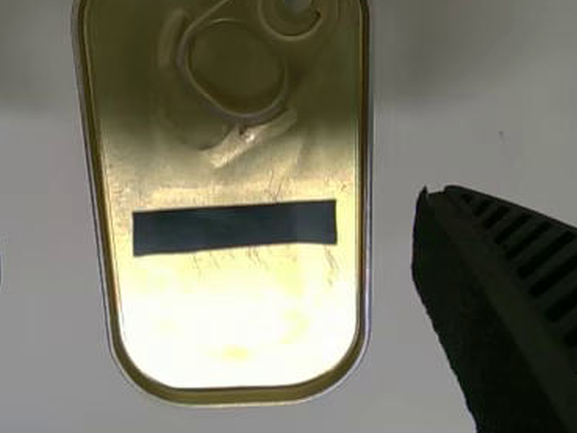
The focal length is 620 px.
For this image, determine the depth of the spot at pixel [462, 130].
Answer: The depth is 173 mm.
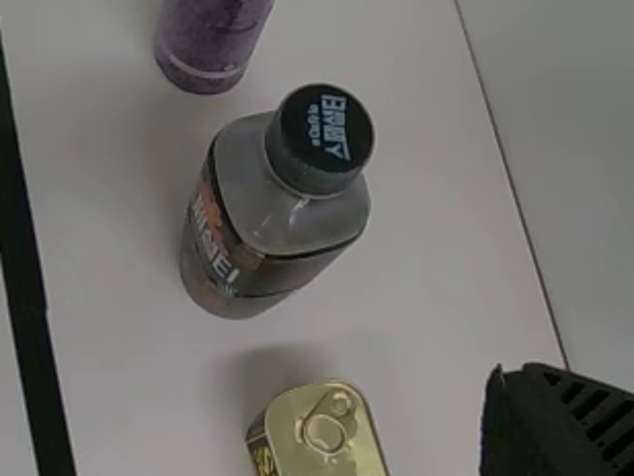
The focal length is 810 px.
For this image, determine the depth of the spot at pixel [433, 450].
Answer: The depth is 457 mm.
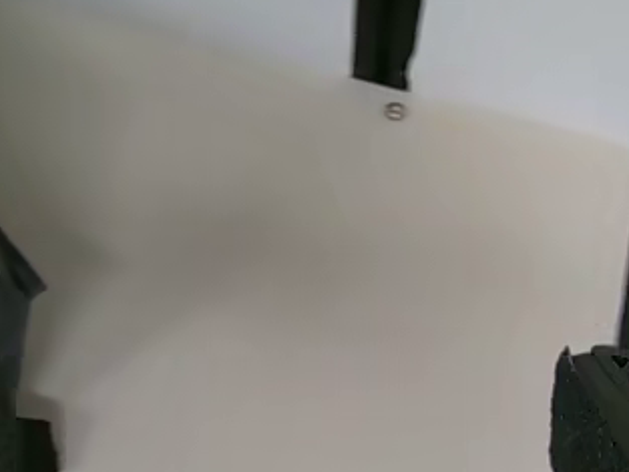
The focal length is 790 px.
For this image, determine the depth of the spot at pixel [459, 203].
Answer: The depth is 479 mm.
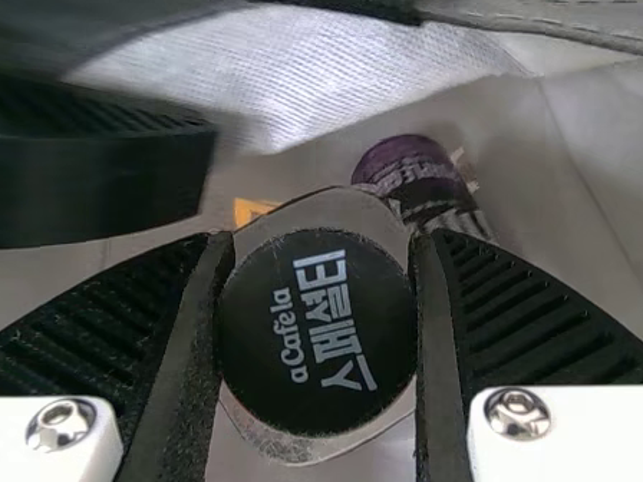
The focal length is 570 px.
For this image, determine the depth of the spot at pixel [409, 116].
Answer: The depth is 353 mm.
